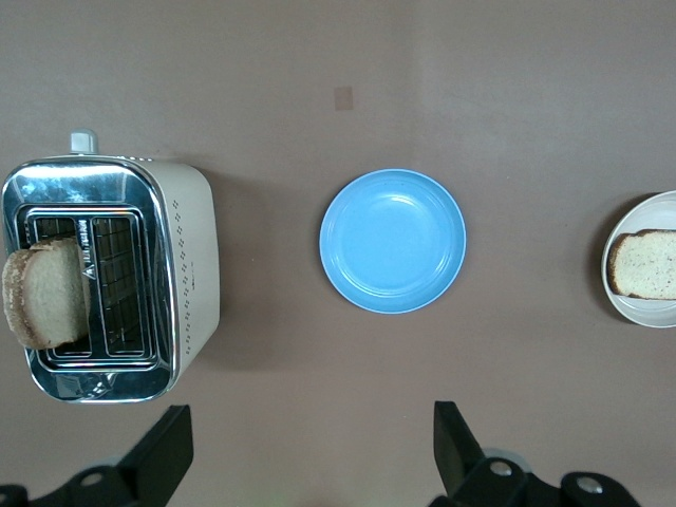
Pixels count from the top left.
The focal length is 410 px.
Input: Looking at this photo, what's the depth of the toast slice seen at column 45, row 301, in inches?
Output: 14.6
Input: Any idea how wide the blue plate is, in inches?
Output: 7.8
Input: Between the toaster and the blue plate, what's closest to the camera?
Output: toaster
